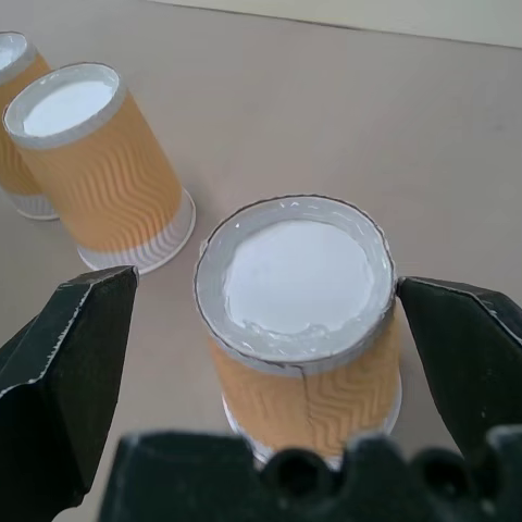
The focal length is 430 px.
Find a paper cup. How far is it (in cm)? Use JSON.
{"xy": [84, 138], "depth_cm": 17.9}
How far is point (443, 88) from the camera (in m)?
0.270
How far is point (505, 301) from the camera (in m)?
0.074
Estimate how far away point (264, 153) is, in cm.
26.6
